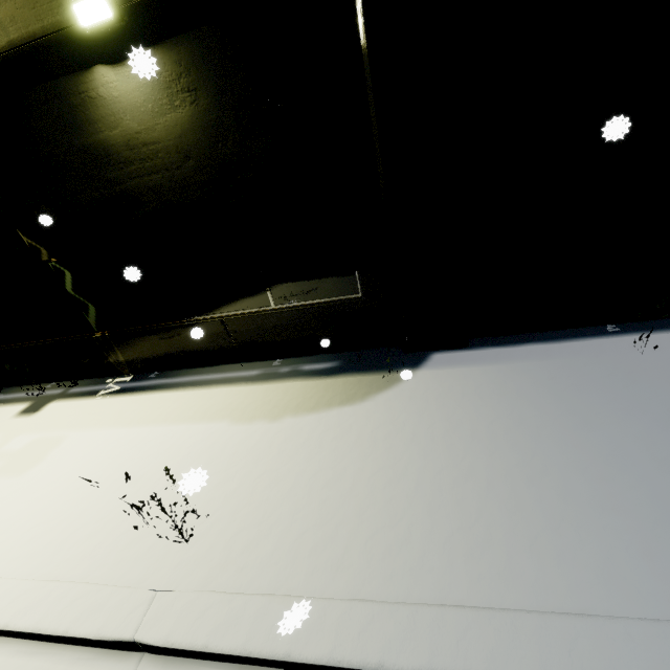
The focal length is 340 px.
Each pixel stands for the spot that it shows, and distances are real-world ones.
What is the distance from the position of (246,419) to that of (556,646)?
376cm

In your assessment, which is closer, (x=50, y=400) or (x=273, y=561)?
(x=273, y=561)

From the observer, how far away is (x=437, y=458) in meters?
3.47

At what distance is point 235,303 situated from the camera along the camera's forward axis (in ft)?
18.7

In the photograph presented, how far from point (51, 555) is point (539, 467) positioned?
4906 mm

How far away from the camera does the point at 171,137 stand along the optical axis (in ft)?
14.6

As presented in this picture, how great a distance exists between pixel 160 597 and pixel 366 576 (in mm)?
1743

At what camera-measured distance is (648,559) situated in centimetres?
237

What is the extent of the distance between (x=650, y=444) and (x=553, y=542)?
4.86 ft

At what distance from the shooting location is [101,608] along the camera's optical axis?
2.80 m

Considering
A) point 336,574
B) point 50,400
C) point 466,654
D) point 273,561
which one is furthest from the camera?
point 50,400

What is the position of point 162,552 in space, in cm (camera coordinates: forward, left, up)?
(318, 163, -206)

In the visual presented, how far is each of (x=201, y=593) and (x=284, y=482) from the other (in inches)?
45.0

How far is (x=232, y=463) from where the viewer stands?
4000 mm

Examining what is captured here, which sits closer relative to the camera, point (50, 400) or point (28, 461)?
point (28, 461)

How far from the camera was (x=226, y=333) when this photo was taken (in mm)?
5879

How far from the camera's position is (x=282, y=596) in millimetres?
2621

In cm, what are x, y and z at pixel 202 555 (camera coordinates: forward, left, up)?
(307, 121, -202)

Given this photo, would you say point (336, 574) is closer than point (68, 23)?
Yes

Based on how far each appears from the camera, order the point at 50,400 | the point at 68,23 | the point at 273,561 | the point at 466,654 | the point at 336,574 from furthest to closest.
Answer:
the point at 50,400 → the point at 68,23 → the point at 273,561 → the point at 336,574 → the point at 466,654

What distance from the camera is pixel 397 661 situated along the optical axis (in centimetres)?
215

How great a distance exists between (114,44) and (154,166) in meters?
1.33

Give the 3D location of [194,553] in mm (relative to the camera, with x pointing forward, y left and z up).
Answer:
(3104, 1304, -2022)
